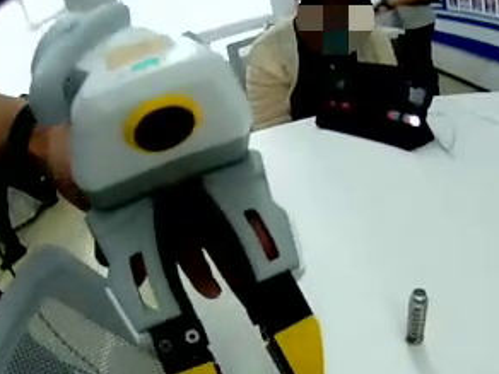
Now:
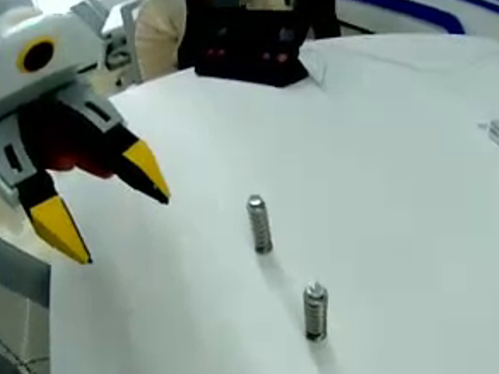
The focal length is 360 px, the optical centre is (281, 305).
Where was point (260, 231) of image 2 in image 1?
[416, 324]
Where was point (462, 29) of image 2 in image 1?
out of view
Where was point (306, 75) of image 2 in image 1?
[432, 139]
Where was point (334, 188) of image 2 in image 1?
[477, 276]
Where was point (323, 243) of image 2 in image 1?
[471, 338]
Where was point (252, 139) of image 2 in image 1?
[389, 209]
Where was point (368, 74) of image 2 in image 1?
[491, 141]
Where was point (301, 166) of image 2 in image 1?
[443, 247]
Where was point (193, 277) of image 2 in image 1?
[340, 363]
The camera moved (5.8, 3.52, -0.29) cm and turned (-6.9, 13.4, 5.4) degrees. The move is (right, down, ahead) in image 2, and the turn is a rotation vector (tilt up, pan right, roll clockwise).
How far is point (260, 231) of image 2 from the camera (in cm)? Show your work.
Same point in image 1: (416, 324)
Lens distortion: too large to triangulate
Depth: about 29.2 cm
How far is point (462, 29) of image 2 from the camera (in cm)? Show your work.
Same point in image 1: out of view, so can't triangulate
Depth: about 178.3 cm
